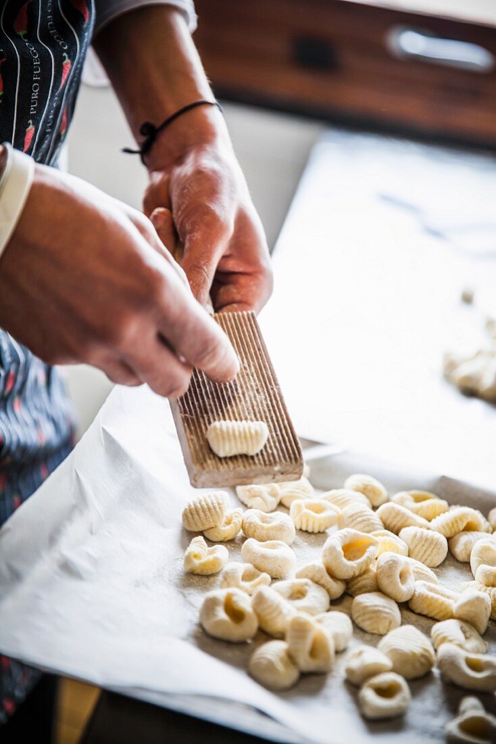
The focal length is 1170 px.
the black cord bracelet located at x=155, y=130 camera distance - 0.91 meters
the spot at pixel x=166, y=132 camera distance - 0.91 meters
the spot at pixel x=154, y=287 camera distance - 0.66 meters
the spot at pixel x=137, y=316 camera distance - 0.67 meters
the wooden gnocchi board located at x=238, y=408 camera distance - 0.79 meters
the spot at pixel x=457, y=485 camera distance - 0.90 meters
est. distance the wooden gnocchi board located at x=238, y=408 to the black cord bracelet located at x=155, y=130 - 0.25 meters
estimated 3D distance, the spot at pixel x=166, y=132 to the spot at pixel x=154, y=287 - 0.28 meters
